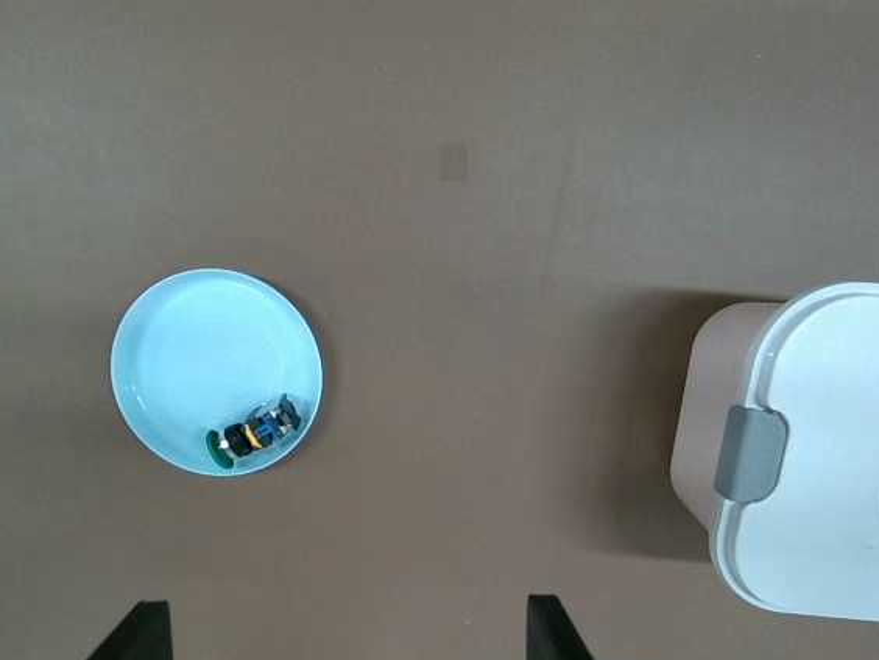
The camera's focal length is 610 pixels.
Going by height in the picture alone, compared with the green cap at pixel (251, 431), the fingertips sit lower.
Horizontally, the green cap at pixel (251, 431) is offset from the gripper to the left.
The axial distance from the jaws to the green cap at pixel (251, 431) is 13.9 inches.
